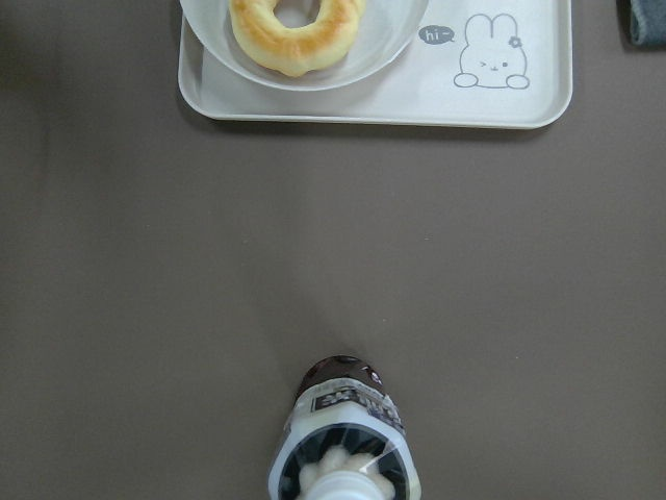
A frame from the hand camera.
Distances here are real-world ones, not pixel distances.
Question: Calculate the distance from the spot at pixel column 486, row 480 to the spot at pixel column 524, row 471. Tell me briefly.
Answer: They're about 1.2 in apart.

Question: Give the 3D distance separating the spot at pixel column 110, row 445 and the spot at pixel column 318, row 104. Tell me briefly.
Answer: About 12.0 in apart.

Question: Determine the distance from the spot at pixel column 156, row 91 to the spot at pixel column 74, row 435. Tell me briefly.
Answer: I get 10.8 in.

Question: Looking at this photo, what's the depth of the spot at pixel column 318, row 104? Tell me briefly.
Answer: Approximately 15.1 in.

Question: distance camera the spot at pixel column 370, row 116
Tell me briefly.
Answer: It's 15.0 in away.

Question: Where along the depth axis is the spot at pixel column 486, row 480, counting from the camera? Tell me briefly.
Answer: The depth is 14.0 in.

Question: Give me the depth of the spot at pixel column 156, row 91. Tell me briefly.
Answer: It's about 15.3 in away.

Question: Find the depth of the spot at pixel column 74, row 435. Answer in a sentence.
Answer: The spot at pixel column 74, row 435 sits about 14.3 in away.

